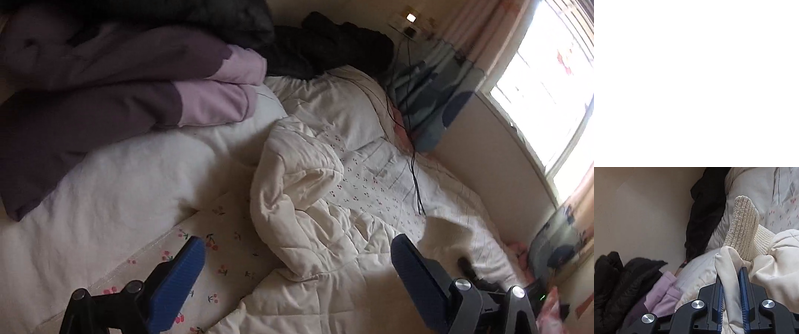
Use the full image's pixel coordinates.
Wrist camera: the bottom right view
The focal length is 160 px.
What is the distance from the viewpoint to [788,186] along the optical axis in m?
0.42

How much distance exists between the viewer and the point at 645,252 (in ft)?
2.74

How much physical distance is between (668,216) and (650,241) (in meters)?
0.18

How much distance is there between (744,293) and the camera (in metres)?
0.09

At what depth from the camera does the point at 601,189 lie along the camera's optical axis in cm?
83.0

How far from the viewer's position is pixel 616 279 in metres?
0.50

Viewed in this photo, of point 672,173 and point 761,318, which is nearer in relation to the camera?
point 761,318

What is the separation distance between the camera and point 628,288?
1.558 ft

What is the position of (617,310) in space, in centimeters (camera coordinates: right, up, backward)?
(-24.7, -18.4, -42.6)

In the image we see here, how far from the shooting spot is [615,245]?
31.39 inches

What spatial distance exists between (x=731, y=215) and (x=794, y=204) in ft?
0.96

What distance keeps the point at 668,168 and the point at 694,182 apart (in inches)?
7.99

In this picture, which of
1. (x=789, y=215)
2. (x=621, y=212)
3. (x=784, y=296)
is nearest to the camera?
(x=784, y=296)

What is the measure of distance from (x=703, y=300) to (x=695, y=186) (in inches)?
32.43

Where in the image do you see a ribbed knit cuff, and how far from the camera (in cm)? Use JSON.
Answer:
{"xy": [746, 223], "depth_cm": 13.2}

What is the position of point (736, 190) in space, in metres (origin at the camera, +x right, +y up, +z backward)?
(0.162, 0.247, -0.623)

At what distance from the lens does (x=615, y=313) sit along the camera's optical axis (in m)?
0.42

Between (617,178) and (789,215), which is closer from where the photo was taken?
(789,215)
